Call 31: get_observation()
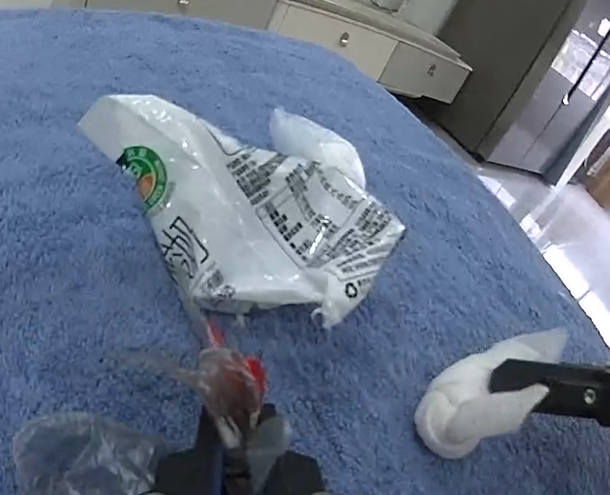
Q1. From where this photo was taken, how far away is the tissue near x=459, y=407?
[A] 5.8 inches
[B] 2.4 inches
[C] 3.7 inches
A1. A

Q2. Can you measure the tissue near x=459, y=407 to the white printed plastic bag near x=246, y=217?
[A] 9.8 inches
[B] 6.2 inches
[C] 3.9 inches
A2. C

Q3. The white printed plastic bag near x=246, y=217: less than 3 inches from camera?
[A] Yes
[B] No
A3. B

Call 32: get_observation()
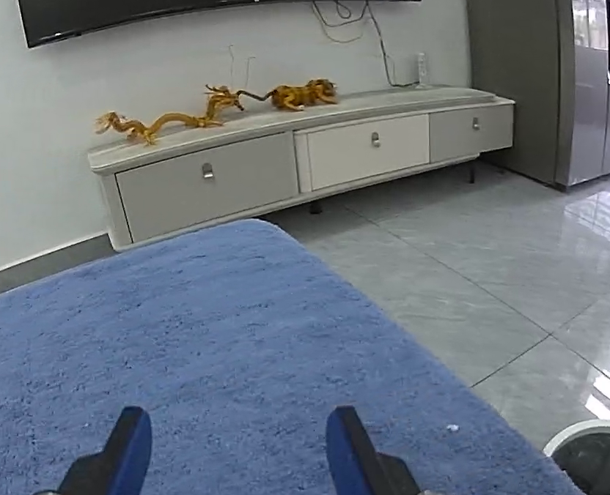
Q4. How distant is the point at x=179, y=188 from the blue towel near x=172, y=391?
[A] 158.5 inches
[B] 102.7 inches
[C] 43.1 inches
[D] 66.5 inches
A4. C

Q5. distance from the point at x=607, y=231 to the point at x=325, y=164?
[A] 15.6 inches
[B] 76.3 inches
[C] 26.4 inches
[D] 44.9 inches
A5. D

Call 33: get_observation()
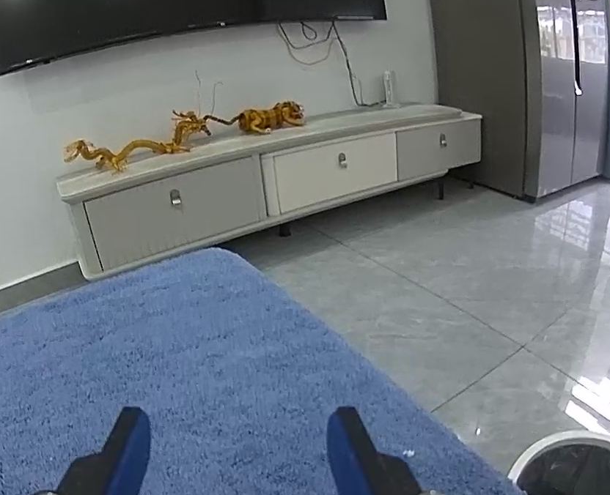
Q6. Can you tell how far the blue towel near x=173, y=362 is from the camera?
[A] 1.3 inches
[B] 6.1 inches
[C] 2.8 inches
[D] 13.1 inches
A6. D

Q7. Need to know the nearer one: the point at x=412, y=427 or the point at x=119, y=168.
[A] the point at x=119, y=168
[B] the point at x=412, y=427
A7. B

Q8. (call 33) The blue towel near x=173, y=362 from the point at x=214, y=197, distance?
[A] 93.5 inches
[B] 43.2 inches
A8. B

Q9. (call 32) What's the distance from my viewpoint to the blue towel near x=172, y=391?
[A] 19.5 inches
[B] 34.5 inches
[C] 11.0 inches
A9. C

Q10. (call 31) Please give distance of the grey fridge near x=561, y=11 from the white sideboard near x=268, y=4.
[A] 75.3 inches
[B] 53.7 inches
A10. B

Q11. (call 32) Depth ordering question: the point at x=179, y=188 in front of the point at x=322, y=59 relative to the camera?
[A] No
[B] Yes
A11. B

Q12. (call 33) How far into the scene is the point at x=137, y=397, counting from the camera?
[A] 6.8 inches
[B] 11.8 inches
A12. B

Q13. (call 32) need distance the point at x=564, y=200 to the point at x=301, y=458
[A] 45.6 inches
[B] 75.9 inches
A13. B

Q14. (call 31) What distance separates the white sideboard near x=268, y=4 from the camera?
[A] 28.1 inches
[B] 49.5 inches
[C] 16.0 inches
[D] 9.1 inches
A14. B

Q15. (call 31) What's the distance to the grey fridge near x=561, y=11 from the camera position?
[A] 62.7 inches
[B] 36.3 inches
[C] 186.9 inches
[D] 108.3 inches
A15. A

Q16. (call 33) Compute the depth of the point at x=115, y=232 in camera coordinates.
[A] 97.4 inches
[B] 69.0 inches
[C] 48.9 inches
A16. C

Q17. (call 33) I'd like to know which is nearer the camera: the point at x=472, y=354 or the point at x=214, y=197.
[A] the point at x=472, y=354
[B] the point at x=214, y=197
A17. A

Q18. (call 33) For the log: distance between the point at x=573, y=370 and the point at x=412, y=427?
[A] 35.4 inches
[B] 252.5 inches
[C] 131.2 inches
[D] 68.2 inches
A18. A

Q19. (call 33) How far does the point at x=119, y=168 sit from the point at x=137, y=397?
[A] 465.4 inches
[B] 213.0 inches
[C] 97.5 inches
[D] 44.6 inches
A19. D

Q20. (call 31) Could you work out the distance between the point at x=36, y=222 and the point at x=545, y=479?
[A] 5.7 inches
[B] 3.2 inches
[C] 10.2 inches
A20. C

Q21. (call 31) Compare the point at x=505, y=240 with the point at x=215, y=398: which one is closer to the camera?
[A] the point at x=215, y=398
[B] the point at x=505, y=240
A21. A

